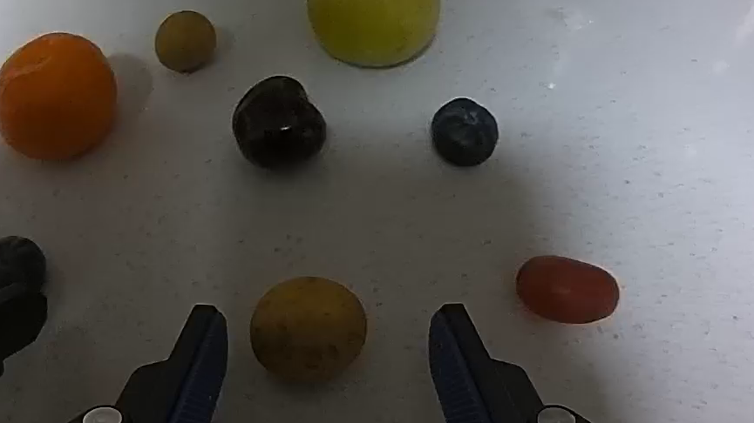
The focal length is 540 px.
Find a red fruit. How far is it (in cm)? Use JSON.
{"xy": [567, 287], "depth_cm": 12.8}
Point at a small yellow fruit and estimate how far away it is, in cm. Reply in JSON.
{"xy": [309, 327], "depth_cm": 11.8}
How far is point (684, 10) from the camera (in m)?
0.222
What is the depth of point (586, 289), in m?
0.127
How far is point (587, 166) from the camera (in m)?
0.166
